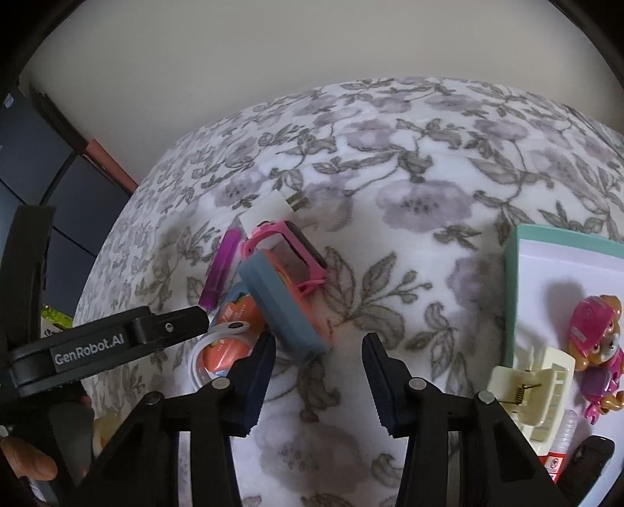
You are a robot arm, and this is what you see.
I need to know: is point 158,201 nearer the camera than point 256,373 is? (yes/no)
No.
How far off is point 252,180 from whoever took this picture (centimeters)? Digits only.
25.6
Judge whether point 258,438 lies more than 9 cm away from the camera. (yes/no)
Yes.
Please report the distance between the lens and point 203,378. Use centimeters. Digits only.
15.1
